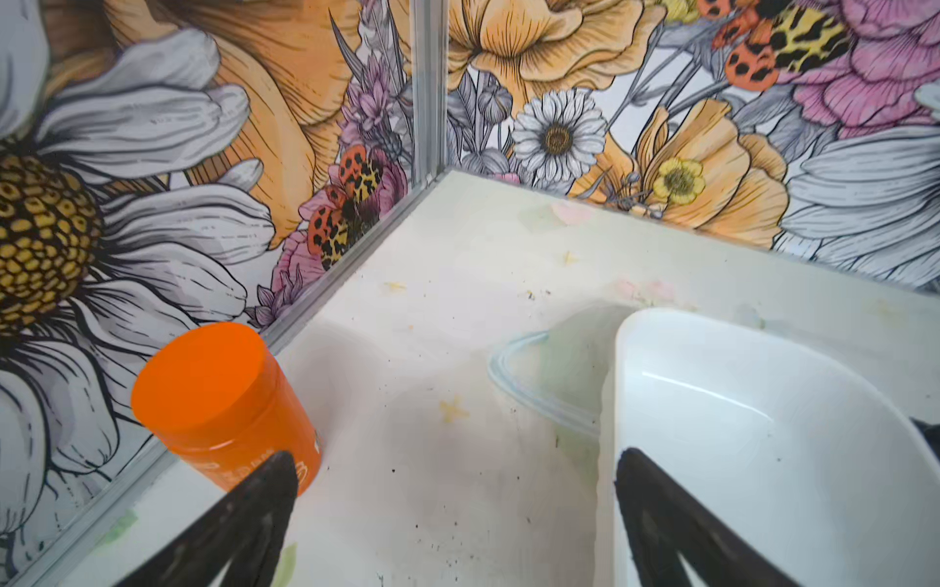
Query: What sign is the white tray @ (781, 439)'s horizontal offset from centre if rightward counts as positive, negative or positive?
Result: positive
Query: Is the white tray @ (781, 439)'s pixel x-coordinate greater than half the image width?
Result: yes
